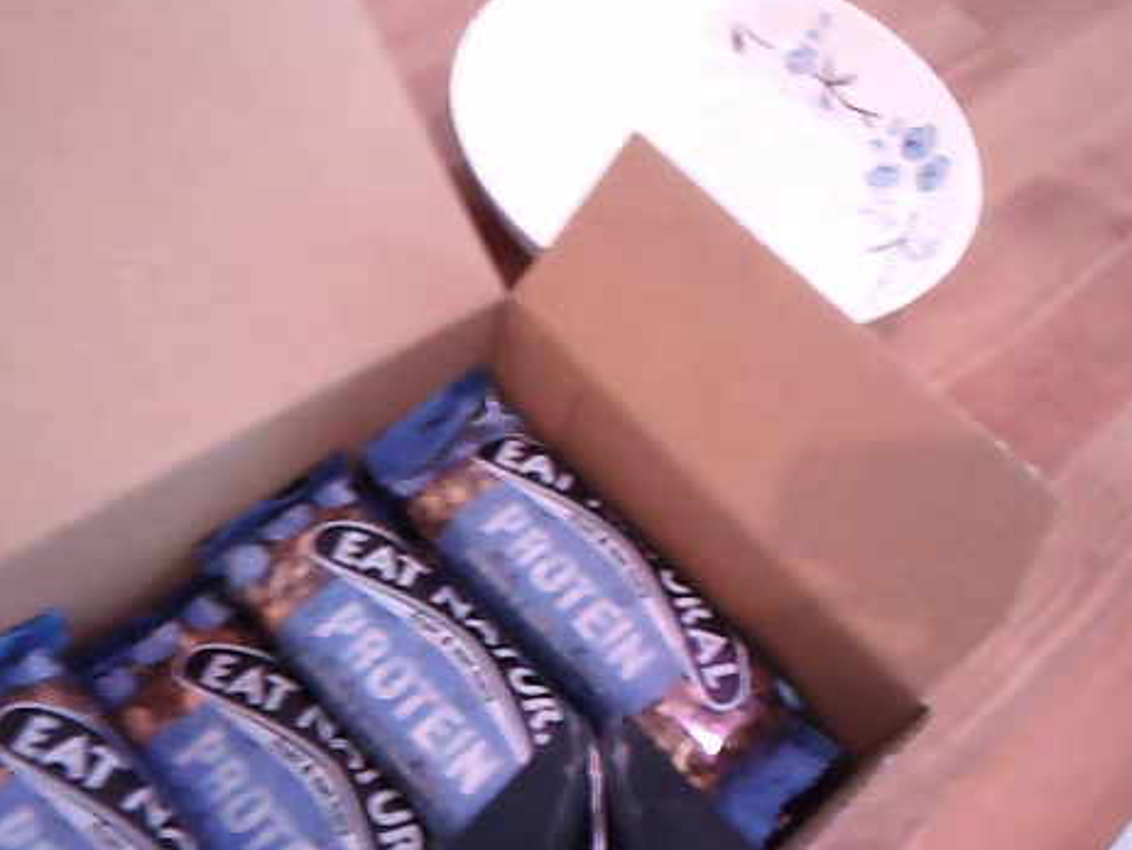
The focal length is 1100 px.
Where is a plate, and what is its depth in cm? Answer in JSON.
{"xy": [792, 106], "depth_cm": 45.2}
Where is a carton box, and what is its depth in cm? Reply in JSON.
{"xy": [121, 243], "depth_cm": 23.1}
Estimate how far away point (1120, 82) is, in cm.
51.9
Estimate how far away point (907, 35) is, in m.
0.508
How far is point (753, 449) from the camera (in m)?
0.251
